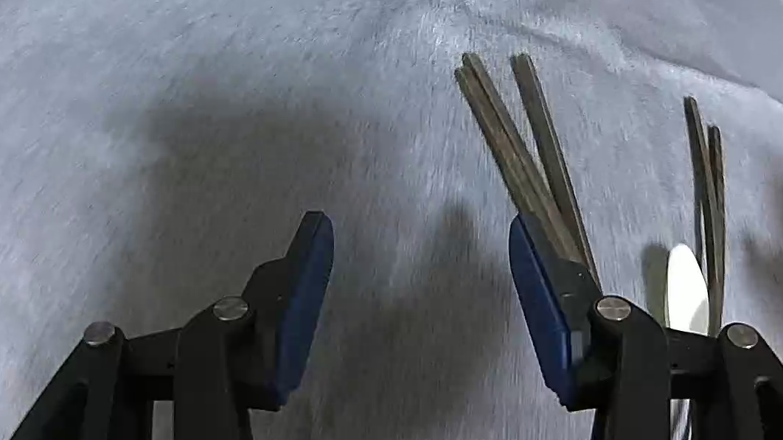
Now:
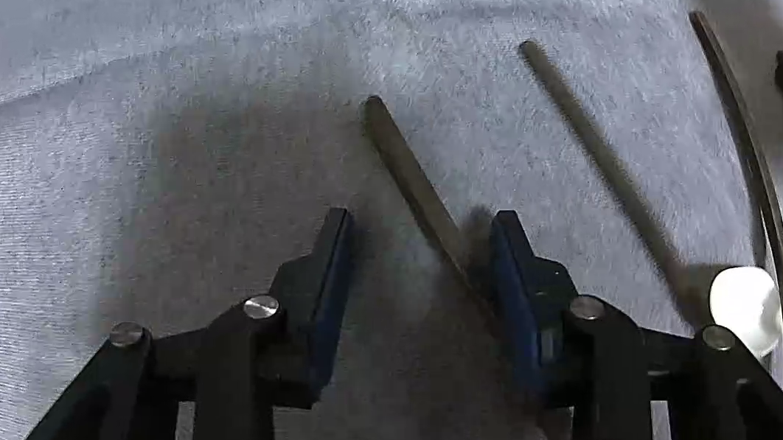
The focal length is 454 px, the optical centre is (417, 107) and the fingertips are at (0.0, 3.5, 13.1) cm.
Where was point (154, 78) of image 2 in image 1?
out of view
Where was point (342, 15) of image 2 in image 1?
out of view
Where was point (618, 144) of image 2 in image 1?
[592, 157]
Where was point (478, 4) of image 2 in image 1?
[524, 27]
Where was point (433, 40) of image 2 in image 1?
[482, 36]
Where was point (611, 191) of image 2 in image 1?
[567, 190]
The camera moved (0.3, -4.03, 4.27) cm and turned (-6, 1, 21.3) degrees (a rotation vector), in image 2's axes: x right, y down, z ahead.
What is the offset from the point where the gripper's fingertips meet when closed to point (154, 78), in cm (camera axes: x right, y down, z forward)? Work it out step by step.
Same point in image 1: out of view, so can't triangulate
Depth by eye ≈ 14.8 cm
Right of the camera ≈ -9.8 cm
Down from the camera ≈ -1.1 cm
From the fingertips = (right, down, depth) - fingertips = (-9.8, -1.1, 14.8) - (0.0, 3.5, 13.1) = (-9.8, -4.6, 1.7) cm
Would the fingertips close on that exact spot? no
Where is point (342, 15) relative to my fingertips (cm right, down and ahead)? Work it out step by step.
Same point in image 1: out of view, so can't triangulate
Depth by eye ≈ 17.0 cm
Right of the camera ≈ -2.9 cm
Down from the camera ≈ -3.6 cm
From the fingertips = (right, down, depth) - fingertips = (-2.9, -3.6, 17.0) - (0.0, 3.5, 13.1) = (-2.9, -7.1, 3.9) cm
Would the fingertips close on that exact spot? no
